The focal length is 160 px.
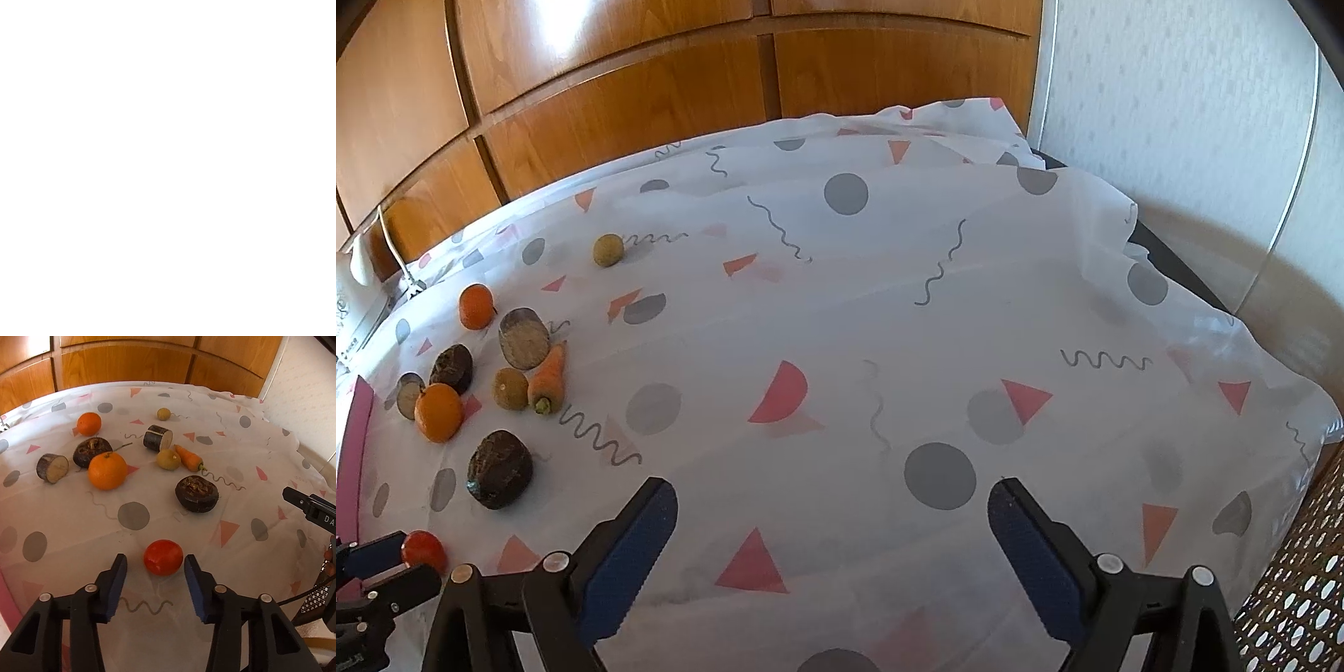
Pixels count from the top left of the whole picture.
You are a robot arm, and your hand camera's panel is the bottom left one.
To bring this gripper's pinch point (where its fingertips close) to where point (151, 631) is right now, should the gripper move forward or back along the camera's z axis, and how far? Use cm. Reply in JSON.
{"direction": "back", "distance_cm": 3.6}

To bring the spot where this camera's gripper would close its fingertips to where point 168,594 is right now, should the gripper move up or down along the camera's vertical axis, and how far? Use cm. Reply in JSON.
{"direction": "down", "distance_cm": 2.6}

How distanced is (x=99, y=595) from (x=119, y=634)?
0.176ft

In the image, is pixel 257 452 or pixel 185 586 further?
pixel 257 452

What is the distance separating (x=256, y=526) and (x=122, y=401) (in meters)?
0.325

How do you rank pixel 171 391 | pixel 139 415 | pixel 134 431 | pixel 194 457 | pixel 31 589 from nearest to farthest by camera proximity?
pixel 31 589 < pixel 194 457 < pixel 134 431 < pixel 139 415 < pixel 171 391

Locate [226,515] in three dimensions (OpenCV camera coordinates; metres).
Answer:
(0.066, 0.012, 0.170)

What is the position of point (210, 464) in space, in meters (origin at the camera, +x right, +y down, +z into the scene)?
(0.062, -0.058, 0.220)

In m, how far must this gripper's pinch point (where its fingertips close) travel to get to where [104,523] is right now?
0.055

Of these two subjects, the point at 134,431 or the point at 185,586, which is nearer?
the point at 185,586

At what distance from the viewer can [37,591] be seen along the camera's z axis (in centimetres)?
8.4

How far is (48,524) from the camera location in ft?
0.394

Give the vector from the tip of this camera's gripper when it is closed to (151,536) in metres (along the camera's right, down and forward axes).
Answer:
(-0.004, -0.015, 0.011)

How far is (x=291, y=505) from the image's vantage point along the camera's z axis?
0.219m

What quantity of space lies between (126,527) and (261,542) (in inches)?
5.95

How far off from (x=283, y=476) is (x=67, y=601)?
1.233ft

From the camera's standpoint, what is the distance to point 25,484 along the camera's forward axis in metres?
0.136

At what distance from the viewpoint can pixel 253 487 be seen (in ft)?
0.704

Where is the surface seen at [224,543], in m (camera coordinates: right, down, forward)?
(0.056, 0.038, 0.148)

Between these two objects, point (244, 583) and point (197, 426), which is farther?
point (197, 426)

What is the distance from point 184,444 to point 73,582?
0.227 meters

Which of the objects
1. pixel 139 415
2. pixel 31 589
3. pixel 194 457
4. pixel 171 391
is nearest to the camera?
pixel 31 589

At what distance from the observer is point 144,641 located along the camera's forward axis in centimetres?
8.5

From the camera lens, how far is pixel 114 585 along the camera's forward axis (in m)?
0.078

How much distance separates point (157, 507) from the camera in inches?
6.22

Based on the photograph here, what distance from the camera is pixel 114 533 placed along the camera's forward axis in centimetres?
13.3

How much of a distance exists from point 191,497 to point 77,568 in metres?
0.121
